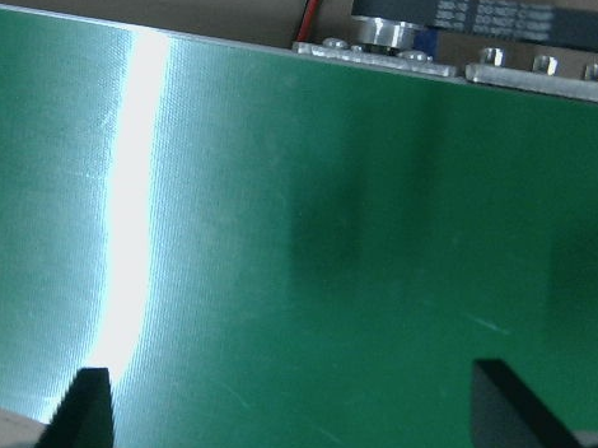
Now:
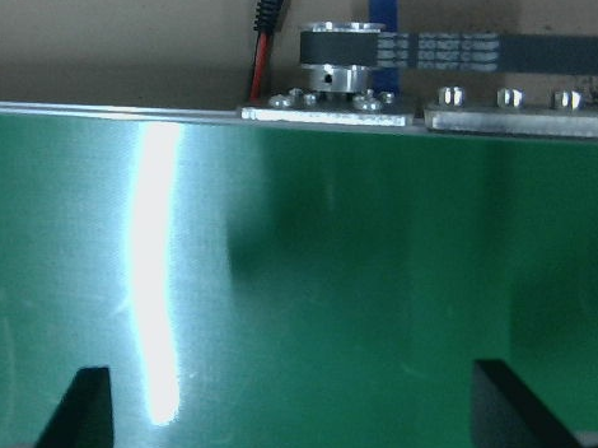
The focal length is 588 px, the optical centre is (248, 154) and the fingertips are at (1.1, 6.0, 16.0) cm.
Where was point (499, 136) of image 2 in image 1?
[532, 94]
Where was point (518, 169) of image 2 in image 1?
[545, 127]
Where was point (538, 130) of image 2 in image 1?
[569, 93]
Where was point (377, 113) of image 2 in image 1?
[423, 62]
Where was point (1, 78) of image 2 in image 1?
[56, 0]
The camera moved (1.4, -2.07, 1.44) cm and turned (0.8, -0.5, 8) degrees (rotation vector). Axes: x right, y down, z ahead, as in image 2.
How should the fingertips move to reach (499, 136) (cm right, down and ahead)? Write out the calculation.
Same point in image 1: (532, 94)
Lens distortion: small
Corrected for the turn = (532, 94) rotated by (-0.8, 0.5, -8) degrees = (527, 63)
Disparity in y = 63 - 136 = -73 px
Pixels from centre = 63 - 154 = -91 px
Depth = (focal length * move down - pixels from centre * move ahead) / disparity = (588 * (-2.07) - (-91) * 1.44) / (-73) = (-1217.16 - (-131.04)) / (-73) = -1086.12 / (-73) = 14.9 cm
Right of the camera = (x - centre x) * depth / focal length = (499 - 248) * 14.9 / 588 = 6.4 cm
Down from the camera = (y - centre y) * depth / focal length = (136 - 154) * 14.9 / 588 = -0.5 cm
Offset = (right, down, depth) - fingertips = (6.4, -0.5, 14.9) - (1.1, 6.0, 16.0) = (5.3, -6.5, -1.1) cm
Between the fingers? no
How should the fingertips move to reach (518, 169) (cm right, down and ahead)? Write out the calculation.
Same point in image 1: (545, 127)
Lens distortion: small
Corrected for the turn = (545, 127) rotated by (-0.8, 0.5, -8) degrees = (545, 94)
Disparity in y = 94 - 169 = -75 px
Pixels from centre = 94 - 154 = -60 px
Depth = (focal length * move down - pixels from centre * move ahead) / disparity = (588 * (-2.07) - (-60) * 1.44) / (-75) = (-1217.16 - (-86.4)) / (-75) = -1130.76 / (-75) = 15.1 cm
Right of the camera = (x - centre x) * depth / focal length = (518 - 248) * 15.1 / 588 = 6.9 cm
Down from the camera = (y - centre y) * depth / focal length = (169 - 154) * 15.1 / 588 = 0.4 cm
Offset = (right, down, depth) - fingertips = (6.9, 0.4, 15.1) - (1.1, 6.0, 16.0) = (5.8, -5.6, -0.9) cm
Between the fingers? no
